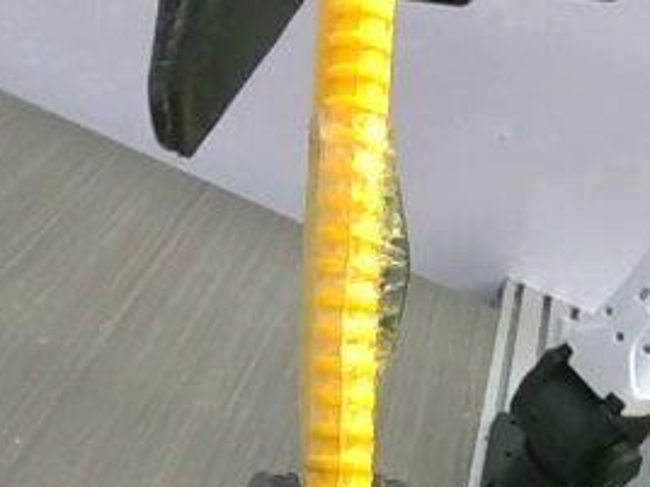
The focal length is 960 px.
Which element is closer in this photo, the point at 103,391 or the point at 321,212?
the point at 321,212

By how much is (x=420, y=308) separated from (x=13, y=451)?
15.61 inches

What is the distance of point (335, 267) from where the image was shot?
0.379 ft

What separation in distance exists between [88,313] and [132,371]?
6.5cm

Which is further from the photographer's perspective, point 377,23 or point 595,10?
point 595,10

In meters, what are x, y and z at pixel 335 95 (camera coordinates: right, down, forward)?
(0.001, -0.017, 0.118)

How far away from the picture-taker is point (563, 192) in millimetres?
884

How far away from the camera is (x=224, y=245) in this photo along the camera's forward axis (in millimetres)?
832

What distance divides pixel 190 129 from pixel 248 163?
2.542 ft

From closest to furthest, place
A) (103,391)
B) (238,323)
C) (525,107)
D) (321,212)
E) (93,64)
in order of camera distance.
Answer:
1. (321,212)
2. (103,391)
3. (238,323)
4. (525,107)
5. (93,64)

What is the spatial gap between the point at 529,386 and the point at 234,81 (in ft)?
1.56

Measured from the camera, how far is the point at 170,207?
2.801 feet

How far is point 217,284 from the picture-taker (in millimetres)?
785

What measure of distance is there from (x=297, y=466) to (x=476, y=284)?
364 mm

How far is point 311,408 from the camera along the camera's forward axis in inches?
4.52

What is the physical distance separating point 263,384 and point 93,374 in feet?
0.41

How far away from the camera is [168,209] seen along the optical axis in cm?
85.0

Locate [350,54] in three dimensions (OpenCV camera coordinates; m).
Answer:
(0.003, -0.022, 0.118)

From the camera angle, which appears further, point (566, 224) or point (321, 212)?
point (566, 224)

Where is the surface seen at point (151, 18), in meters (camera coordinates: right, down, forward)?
(-0.155, -0.200, 0.892)

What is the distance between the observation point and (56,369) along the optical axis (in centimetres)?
65.1

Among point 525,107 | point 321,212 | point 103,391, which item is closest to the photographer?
point 321,212

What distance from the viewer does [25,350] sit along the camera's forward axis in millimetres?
656
